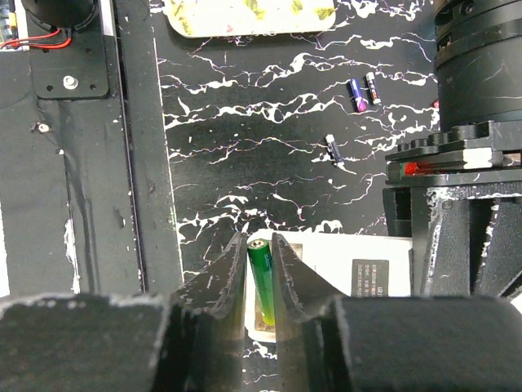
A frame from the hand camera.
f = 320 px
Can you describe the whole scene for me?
A black gripper holds a green cylindrical battery over a white item lying on a black surface with white, marble-like veins. A few more small batteries lie scattered on the surface, and part of a pale tray with yellow-green marks shows at the top. Dark robot parts are on the right, and a dark strip with a metal screw and red wires is on the left.
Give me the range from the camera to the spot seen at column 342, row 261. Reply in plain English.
Maybe 0.147 m.
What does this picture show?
It shows a robot gripper holding a green battery above a black marbled surface where other small batteries are lying.
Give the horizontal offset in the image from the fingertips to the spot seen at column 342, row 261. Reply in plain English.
Something like 0.038 m to the right.
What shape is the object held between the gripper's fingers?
A cylinder
